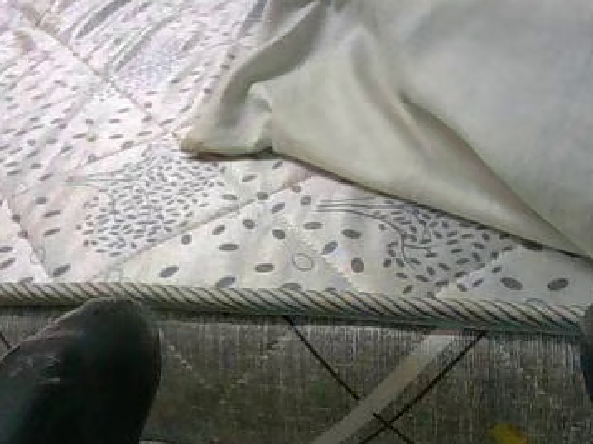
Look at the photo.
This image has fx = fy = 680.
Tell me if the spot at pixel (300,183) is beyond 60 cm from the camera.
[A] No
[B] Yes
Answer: A
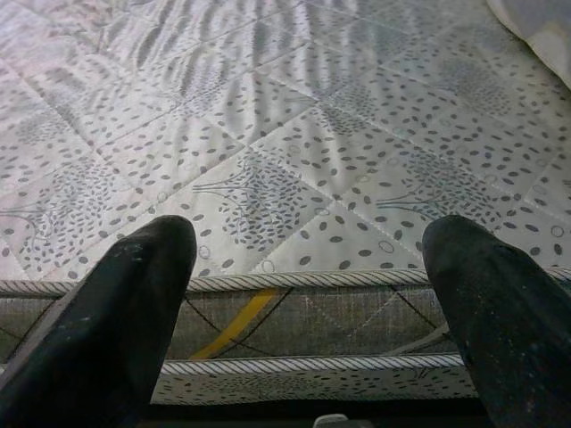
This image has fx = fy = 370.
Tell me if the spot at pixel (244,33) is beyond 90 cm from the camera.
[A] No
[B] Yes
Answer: A
